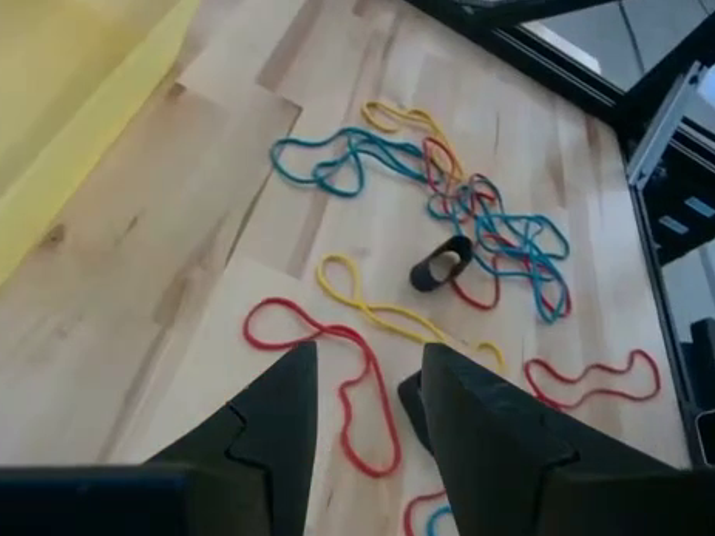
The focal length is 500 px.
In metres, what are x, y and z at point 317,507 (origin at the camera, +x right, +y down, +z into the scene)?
(-0.019, 0.114, 0.234)

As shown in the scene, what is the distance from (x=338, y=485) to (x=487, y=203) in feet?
0.912

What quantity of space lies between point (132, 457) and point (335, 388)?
108 millimetres

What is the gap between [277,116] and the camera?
0.373m

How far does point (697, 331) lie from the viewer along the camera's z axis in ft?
4.096

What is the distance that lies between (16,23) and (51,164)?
0.165 metres

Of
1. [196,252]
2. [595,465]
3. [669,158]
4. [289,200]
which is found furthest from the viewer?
[669,158]

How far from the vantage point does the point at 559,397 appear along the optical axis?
34.9 cm

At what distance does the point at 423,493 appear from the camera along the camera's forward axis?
0.264 m

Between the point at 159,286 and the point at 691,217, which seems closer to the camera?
the point at 159,286

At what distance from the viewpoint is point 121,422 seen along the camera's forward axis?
8.41 inches

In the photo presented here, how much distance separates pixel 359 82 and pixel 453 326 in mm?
239

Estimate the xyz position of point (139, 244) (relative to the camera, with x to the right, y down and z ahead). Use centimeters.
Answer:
(-11.8, -1.3, 26.4)

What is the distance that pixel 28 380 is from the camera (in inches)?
8.07

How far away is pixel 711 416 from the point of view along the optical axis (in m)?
0.376

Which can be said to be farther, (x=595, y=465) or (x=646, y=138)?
(x=646, y=138)

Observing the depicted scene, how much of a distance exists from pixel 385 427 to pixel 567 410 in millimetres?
146

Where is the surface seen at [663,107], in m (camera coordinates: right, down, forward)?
(0.351, -0.185, 0.598)

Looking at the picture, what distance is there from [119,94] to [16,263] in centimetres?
10.2

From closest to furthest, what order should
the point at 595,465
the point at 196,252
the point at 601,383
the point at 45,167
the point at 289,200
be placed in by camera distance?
1. the point at 595,465
2. the point at 45,167
3. the point at 196,252
4. the point at 289,200
5. the point at 601,383

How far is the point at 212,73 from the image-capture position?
365 mm

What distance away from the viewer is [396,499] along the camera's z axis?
255mm

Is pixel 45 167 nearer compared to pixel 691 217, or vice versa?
pixel 45 167
